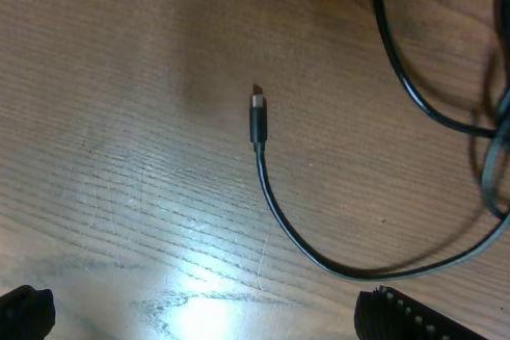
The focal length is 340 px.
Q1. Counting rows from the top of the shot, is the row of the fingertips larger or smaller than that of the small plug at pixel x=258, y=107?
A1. Larger

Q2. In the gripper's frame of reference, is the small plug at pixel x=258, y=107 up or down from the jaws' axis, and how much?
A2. 2.7 cm up

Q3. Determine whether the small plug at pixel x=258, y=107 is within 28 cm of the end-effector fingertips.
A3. Yes

